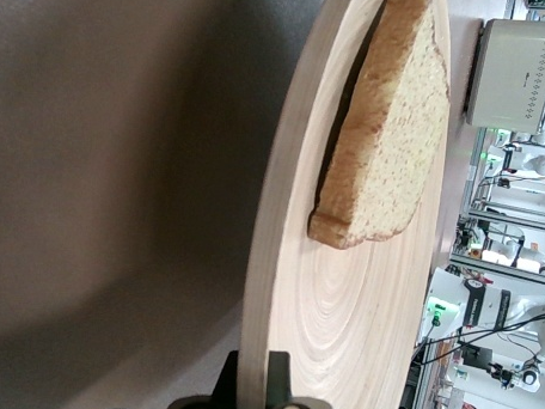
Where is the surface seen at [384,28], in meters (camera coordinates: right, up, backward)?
(0.048, 0.075, -0.199)

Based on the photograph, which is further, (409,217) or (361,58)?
(409,217)

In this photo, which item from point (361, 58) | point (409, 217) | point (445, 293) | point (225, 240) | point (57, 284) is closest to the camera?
point (57, 284)

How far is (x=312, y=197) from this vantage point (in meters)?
0.204

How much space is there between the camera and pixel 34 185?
13.0 cm

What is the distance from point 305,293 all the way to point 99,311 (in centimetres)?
9.9

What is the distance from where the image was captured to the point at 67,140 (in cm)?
13.7

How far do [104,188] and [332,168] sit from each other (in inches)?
3.75

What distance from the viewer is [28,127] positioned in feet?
0.412

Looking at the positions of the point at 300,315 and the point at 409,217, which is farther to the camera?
the point at 409,217

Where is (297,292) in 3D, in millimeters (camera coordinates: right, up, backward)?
(11, -40, -208)

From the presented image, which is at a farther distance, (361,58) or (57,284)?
(361,58)

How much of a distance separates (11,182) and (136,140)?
47mm

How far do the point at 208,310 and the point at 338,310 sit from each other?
0.291 feet

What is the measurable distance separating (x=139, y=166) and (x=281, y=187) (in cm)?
6.4

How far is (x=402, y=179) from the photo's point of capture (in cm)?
25.4

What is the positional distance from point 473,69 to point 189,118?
1.100 meters

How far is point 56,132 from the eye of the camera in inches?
5.26

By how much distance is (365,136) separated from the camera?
0.657ft

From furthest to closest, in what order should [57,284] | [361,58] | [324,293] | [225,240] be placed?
1. [324,293]
2. [225,240]
3. [361,58]
4. [57,284]

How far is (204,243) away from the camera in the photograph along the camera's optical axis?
0.212 meters

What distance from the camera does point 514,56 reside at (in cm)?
102.9

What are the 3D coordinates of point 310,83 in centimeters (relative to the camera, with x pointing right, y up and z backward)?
(1.1, 3.4, -13.1)
